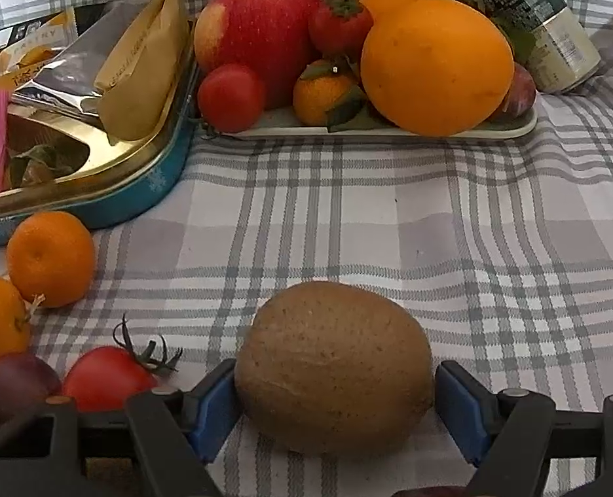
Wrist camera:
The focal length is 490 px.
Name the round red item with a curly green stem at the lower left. A tomato
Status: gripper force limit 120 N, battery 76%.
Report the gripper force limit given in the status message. The gripper force limit is 120 N.
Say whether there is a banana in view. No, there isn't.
What's the z-distance of the kiwi at pixel (335, 367) from the camera, in centimetres? Number only. 12.8
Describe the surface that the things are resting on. A checked tablecloth
How far away from the viewer does the white fruit plate at pixel (397, 129) sit, in centimetres? Number only. 23.4
